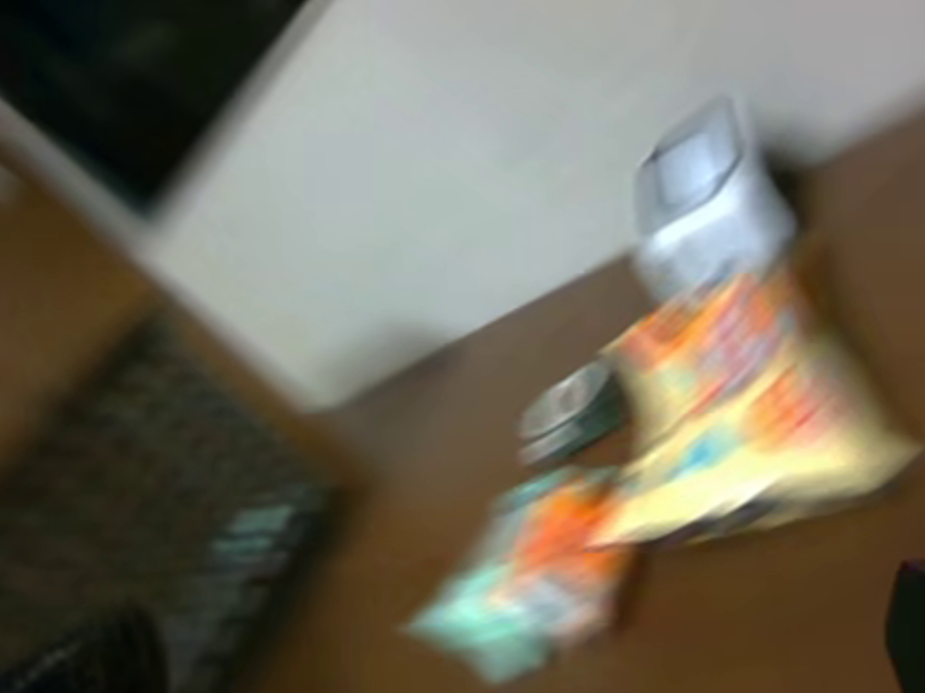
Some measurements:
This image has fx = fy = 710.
Give the distance from the end effector fingertips to the snack bag seen at (x=768, y=440). [cm] Just the number.
23.0
